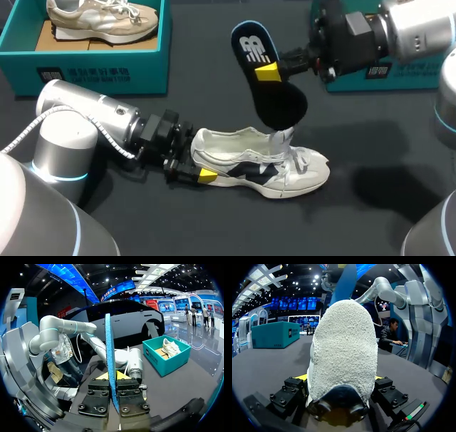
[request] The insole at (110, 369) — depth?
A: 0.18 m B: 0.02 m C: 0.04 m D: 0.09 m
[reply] D: 0.09 m
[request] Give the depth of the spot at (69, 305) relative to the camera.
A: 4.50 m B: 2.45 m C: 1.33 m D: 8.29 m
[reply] A: 4.50 m
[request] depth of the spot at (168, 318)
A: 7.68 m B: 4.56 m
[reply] B: 4.56 m
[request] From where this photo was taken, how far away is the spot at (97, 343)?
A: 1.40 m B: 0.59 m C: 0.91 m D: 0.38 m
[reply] B: 0.59 m
